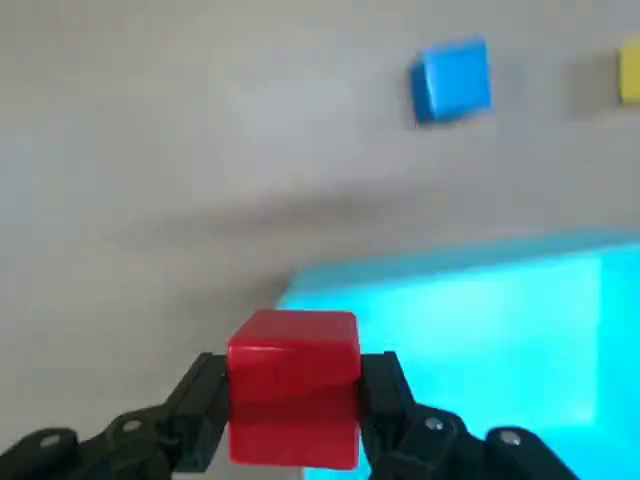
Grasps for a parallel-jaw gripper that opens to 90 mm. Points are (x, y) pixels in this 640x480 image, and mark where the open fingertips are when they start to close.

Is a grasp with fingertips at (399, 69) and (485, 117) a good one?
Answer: Yes

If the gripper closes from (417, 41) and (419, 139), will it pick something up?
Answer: Yes

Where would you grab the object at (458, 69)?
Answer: [[392, 88], [497, 86]]

